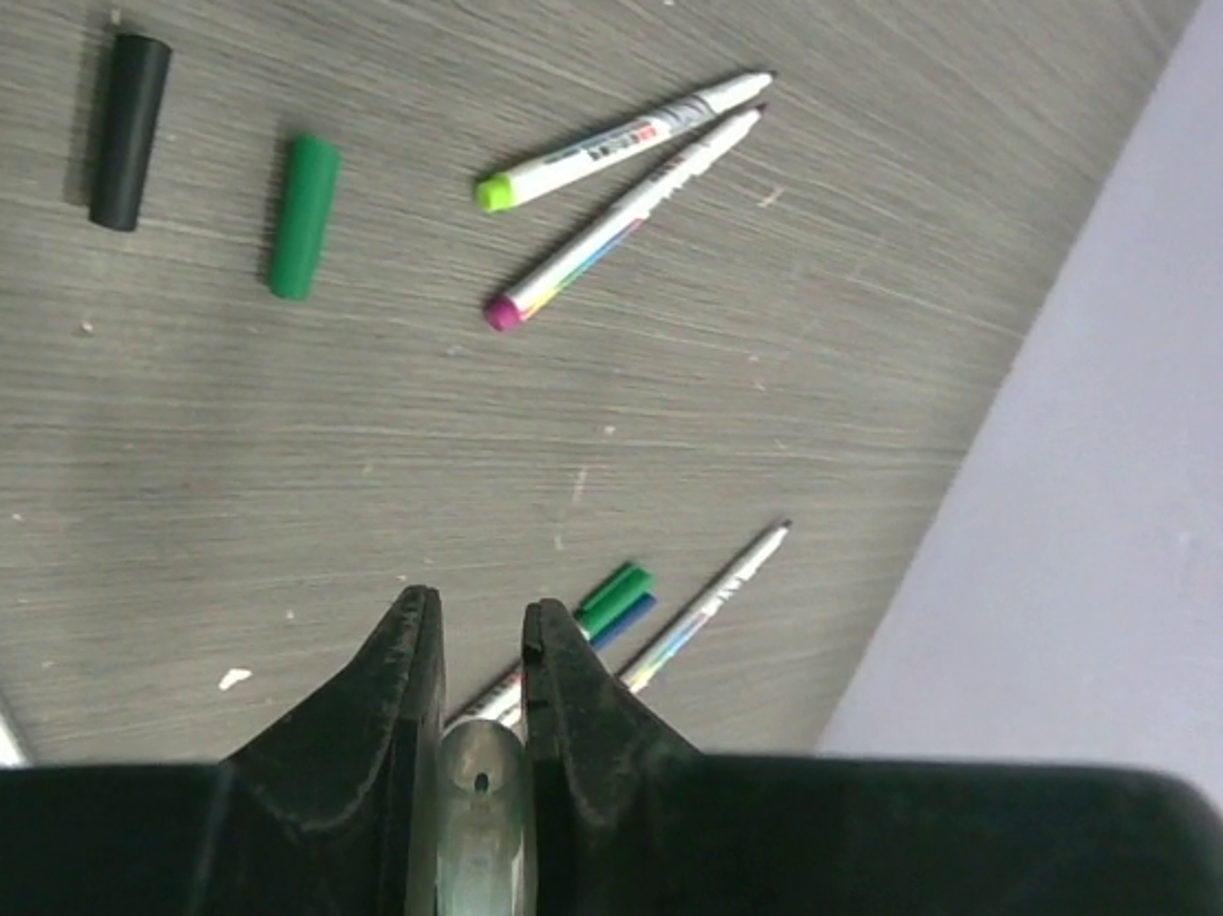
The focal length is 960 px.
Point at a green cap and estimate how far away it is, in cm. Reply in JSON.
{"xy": [314, 153], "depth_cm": 24.0}
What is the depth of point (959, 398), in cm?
58.5
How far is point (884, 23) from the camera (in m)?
0.374
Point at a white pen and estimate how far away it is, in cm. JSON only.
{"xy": [548, 173], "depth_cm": 29.1}
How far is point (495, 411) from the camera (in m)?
0.336
